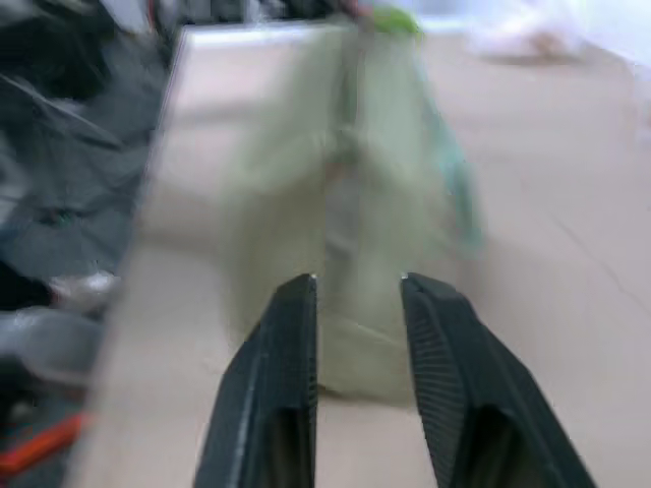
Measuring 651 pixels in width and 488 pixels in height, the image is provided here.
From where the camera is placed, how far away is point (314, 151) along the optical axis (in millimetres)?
149

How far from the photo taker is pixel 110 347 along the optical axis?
0.269m

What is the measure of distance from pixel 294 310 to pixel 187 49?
2.548 ft

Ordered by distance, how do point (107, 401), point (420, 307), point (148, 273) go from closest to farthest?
point (420, 307)
point (107, 401)
point (148, 273)

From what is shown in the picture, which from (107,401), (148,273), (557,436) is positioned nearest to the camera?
(557,436)

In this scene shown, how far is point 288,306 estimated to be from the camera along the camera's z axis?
0.078 m

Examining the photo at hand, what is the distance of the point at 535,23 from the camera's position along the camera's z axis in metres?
0.649

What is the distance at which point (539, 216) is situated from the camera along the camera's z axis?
0.338 metres

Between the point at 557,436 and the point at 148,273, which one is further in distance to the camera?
the point at 148,273

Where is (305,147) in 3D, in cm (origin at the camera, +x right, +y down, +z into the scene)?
(-0.5, -3.6, 15.0)

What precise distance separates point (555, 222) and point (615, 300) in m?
0.084

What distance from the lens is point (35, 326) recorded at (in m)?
0.409

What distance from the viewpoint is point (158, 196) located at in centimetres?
39.2

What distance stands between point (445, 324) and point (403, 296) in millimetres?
24

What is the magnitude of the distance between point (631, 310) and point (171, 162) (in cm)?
42.5

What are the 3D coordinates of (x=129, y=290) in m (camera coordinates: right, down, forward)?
(-0.144, 0.035, 0.305)

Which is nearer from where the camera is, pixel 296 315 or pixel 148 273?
pixel 296 315

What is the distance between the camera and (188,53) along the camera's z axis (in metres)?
0.710

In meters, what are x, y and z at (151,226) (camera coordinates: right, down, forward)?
(-0.150, -0.016, 0.359)

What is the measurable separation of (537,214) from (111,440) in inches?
13.70

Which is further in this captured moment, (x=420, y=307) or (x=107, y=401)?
(x=107, y=401)

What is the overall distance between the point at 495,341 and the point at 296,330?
34 mm

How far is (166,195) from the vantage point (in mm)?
393
